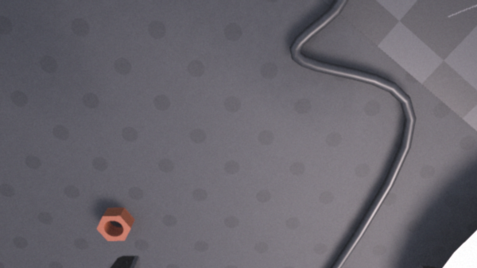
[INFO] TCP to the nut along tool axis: 6.1 centimeters.
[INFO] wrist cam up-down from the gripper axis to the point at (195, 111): 3.7 centimeters up.
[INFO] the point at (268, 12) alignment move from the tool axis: 0.4 centimeters left, then 8.4 centimeters up.
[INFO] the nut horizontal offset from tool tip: 8.9 centimeters left.
